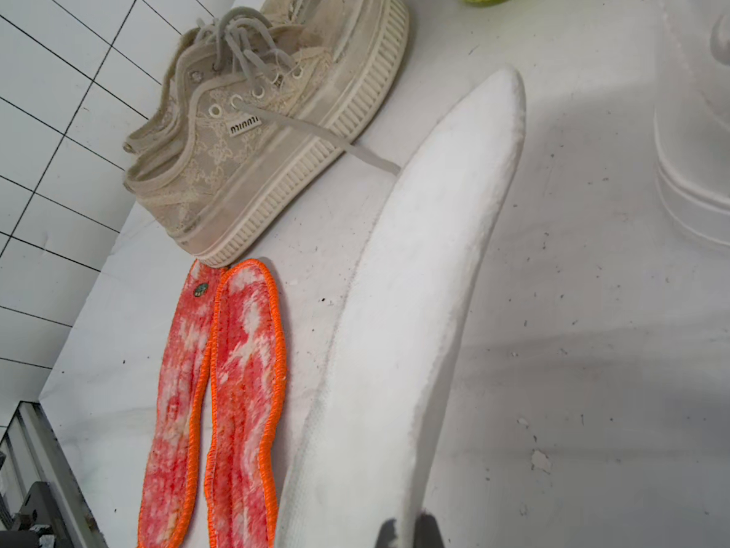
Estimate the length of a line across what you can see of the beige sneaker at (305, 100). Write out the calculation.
Real size ≈ 22.3 cm
Opposite edges: (134, 193), (405, 46)
Size in pixels = √((405 - 134)² + (193 - 46)²) = 308 px
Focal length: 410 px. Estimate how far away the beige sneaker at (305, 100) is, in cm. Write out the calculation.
Distance = focal length × real size / size in pixels = 410 × 22.3 / 308 = 29.7 cm
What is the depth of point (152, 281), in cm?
47.7
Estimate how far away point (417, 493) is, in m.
0.10
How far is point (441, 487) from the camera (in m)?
0.18
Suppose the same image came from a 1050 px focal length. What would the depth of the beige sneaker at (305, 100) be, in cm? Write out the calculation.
Distance = focal length × real size / size in pixels = 1050 × 22.3 / 308 = 76.0 cm
